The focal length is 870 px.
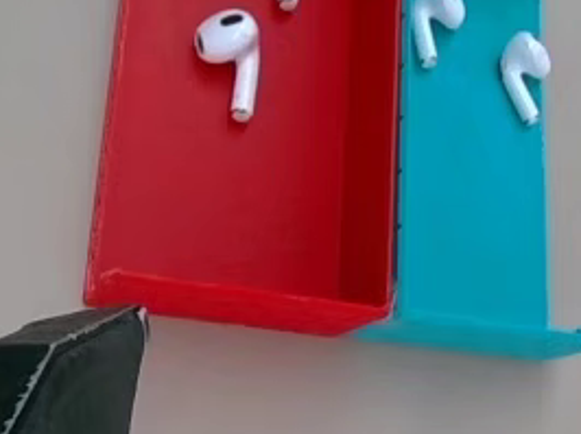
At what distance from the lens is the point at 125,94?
0.803 feet

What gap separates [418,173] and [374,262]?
53mm

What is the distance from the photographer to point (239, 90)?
254 mm

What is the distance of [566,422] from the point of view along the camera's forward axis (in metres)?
0.271

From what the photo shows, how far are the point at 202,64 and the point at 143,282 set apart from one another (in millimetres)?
79

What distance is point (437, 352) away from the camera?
0.260 m

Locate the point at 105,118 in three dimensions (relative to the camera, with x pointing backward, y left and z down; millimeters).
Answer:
(-242, 50, -26)

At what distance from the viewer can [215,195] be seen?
246 millimetres

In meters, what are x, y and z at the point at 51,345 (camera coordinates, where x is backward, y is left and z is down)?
(-0.077, 0.021, 0.011)

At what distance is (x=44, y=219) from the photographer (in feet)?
0.746

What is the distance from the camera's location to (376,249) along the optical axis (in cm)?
23.5

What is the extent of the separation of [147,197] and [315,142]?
56 mm

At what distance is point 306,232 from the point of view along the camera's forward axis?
253 mm

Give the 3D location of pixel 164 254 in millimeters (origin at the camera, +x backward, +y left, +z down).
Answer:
(-234, 33, 10)

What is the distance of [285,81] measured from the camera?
266 mm

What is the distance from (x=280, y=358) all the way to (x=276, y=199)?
4.6 cm

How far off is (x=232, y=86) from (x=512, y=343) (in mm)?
112
